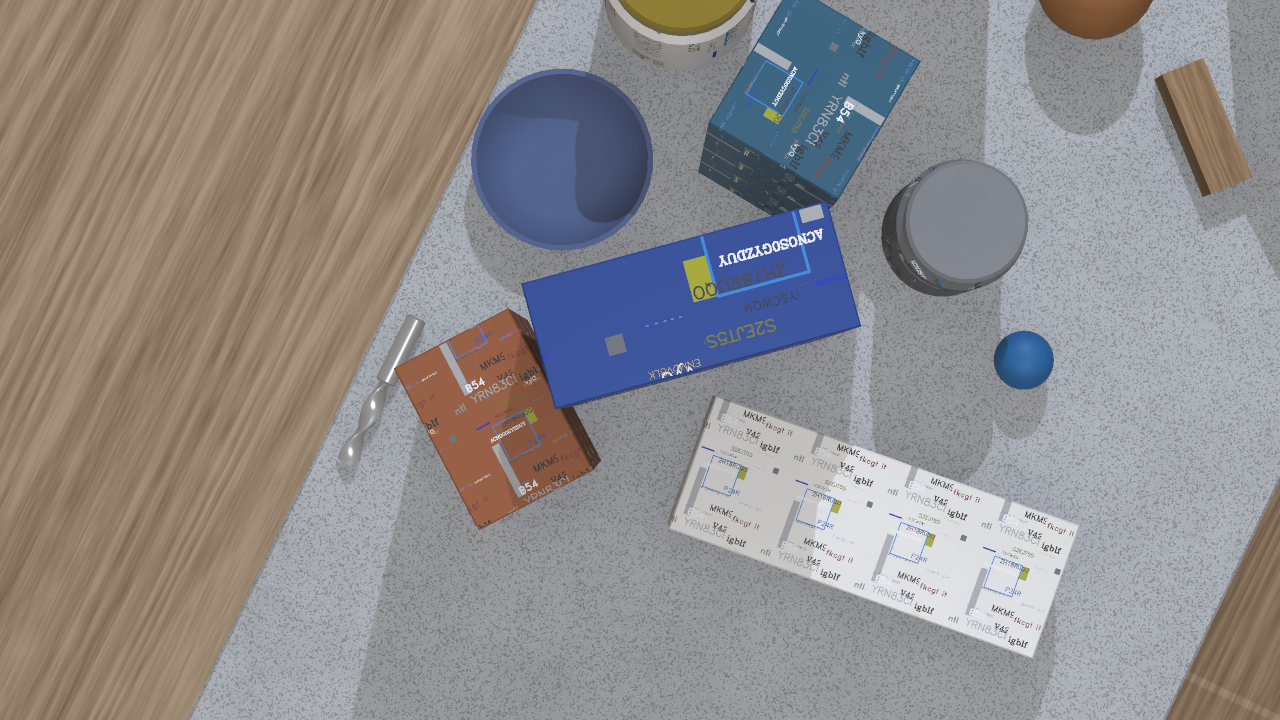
1. From the camera, how far is the box @ column 496, row 418 (centimeters)? Leave out the unit.
101.1
2. From the camera, how far is the jar @ column 955, row 228 (centimeters)? Leave out the unit.
107.5
3. From the camera, how far is the bowl @ column 562, row 159 (centimeters)? Leave out the unit.
117.1
